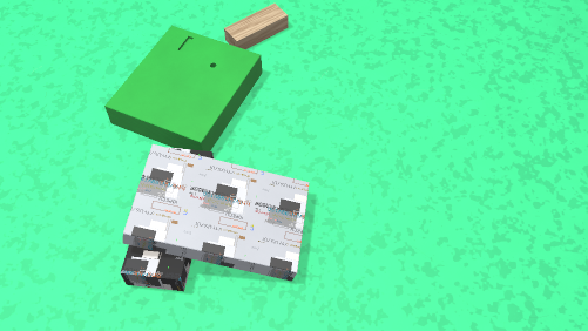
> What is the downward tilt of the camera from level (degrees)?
55
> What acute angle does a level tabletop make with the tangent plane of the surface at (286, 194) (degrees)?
14
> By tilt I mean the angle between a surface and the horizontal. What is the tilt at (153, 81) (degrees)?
0
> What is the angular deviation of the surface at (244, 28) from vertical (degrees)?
89
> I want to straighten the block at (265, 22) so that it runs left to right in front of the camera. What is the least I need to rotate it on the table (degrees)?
37
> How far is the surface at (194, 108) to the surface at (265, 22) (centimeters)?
15
